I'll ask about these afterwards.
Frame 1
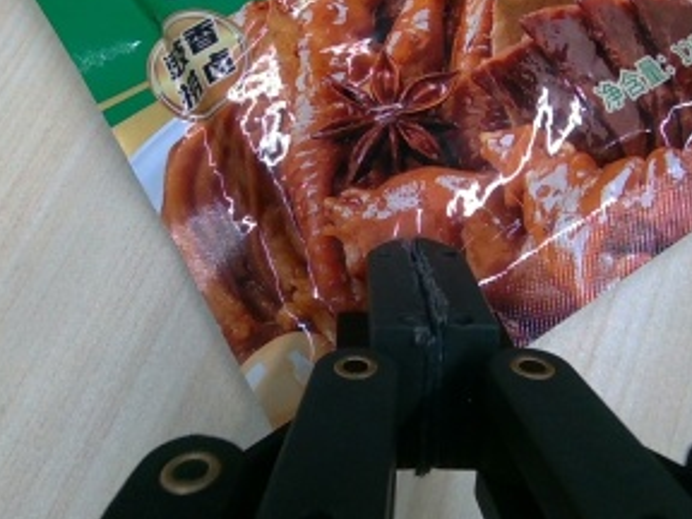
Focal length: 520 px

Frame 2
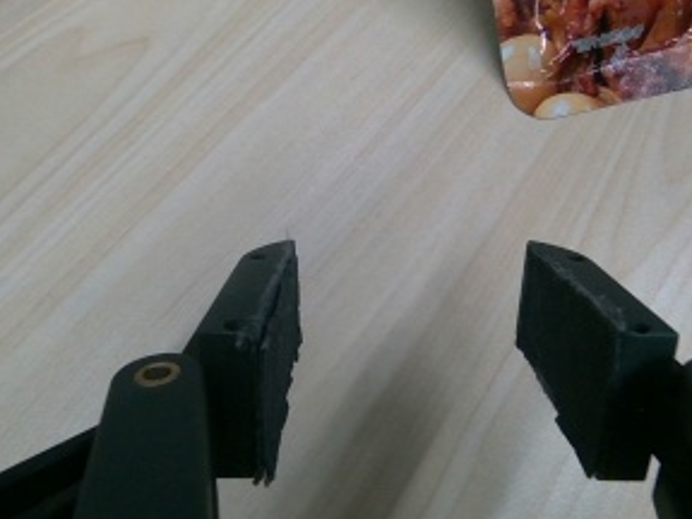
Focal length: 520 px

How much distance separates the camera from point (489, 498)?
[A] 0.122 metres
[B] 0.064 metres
A
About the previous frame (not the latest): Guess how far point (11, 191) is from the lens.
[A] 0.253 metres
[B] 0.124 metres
B
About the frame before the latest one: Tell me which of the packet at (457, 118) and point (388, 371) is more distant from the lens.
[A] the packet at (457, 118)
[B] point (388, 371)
A
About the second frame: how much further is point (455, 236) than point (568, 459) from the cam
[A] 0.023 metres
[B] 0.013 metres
A
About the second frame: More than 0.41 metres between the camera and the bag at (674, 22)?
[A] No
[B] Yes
A
